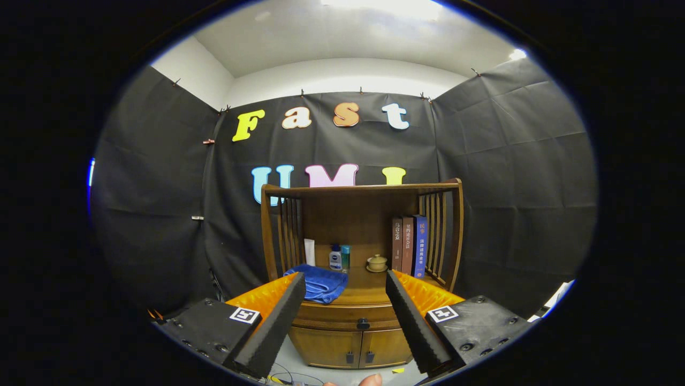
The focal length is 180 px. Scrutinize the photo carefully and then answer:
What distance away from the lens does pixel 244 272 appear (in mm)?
1075

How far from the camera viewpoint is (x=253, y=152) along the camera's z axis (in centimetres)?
115.1

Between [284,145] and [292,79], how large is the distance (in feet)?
3.451

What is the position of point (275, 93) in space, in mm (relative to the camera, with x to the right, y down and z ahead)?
(-710, -1218, 1328)

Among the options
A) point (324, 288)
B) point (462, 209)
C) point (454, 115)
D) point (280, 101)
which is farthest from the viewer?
point (280, 101)

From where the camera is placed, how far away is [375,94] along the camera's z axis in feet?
4.114

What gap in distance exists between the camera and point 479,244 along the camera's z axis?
0.796 metres

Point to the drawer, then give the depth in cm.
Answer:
[348, 315], 41.0 cm

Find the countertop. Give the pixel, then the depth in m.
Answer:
[364,296], 0.476 m

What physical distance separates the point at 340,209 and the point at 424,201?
0.368 m

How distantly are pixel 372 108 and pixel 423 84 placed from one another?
813 millimetres

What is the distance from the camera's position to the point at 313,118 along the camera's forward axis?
3.928 feet

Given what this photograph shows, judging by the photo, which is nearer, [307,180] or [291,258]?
[291,258]

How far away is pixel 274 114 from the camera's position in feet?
3.977

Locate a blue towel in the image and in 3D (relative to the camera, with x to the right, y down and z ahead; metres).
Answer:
(320,283), at (-0.081, 0.292, 0.480)

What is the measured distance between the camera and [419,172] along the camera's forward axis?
1.141m

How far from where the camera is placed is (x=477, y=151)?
2.793 ft

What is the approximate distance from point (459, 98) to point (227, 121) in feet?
6.643

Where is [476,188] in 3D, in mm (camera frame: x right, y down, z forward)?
(795, -80, 863)

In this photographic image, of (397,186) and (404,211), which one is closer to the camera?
(397,186)

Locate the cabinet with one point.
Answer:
[353,343]
